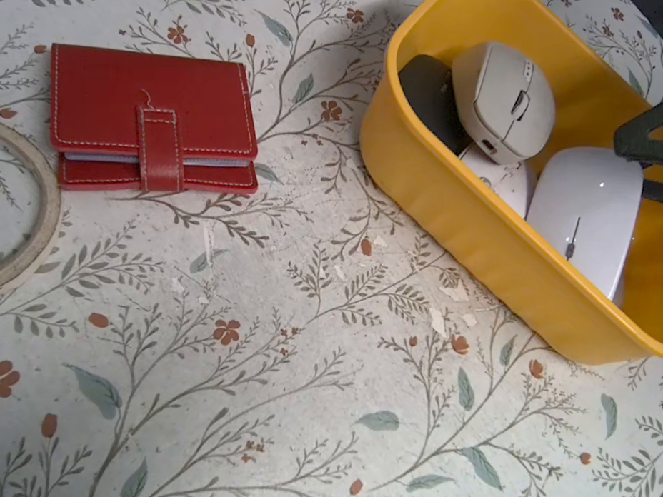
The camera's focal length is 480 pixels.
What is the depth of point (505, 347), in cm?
30.3
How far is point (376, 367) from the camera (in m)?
0.27
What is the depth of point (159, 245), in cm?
25.3
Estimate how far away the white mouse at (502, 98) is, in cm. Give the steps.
Real span ≈ 7.2 cm
Edge pixels: (476, 46), (532, 156)
Span in the image = √((532 - 476)² + (156 - 46)²) = 123 px
Depth = focal length × real span / span in the image = 480 × 7.2 / 123 = 28.1 cm
